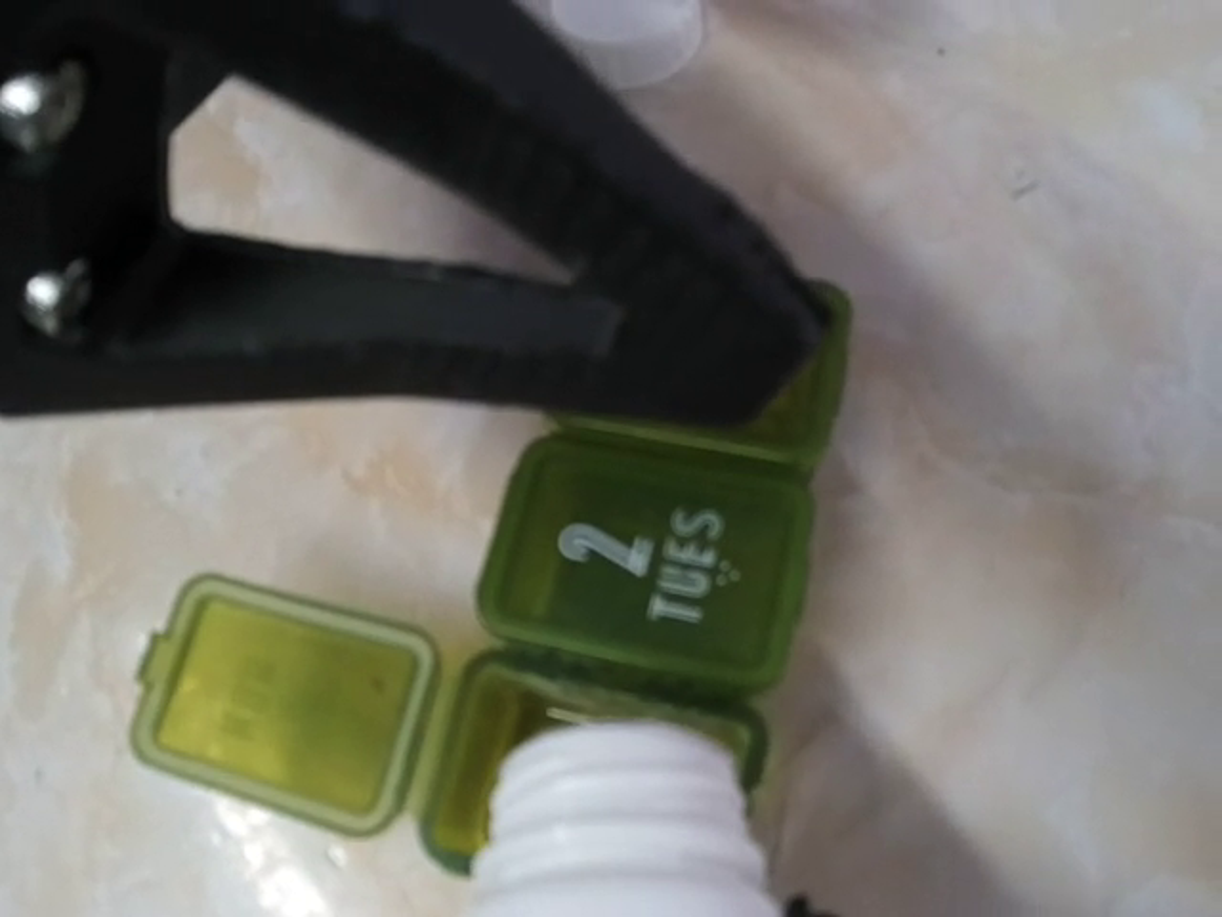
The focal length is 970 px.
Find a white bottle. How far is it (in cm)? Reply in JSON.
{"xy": [617, 816], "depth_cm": 8.6}
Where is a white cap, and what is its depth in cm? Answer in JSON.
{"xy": [634, 42], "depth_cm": 18.2}
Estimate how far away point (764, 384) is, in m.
0.08
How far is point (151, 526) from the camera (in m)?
0.16
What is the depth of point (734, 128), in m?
0.18
